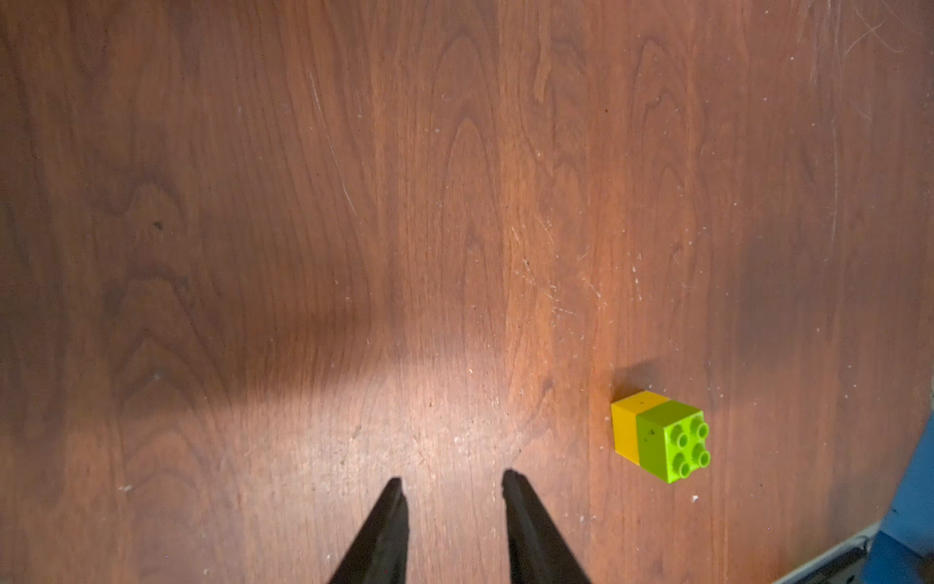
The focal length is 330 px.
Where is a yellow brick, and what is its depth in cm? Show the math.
Position in the image: (627, 408)
Endpoints: (616, 451), (645, 391)
Span in pixels = sqrt((645 - 616)**2 + (451 - 391)**2) = 67 px
True span ~ 4.0 cm
Distance = focal length * true span / span in pixels = 330 * 4.0 / 67 = 19.7 cm
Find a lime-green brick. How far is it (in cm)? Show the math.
Position in the image: (673, 430)
Endpoints: (638, 444), (704, 439)
Span in pixels = sqrt((704 - 638)**2 + (444 - 439)**2) = 66 px
True span ~ 3.8 cm
Distance = focal length * true span / span in pixels = 330 * 3.8 / 66 = 19.0 cm
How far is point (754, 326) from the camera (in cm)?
25.1
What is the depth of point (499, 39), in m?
0.17
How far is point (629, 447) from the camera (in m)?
0.20
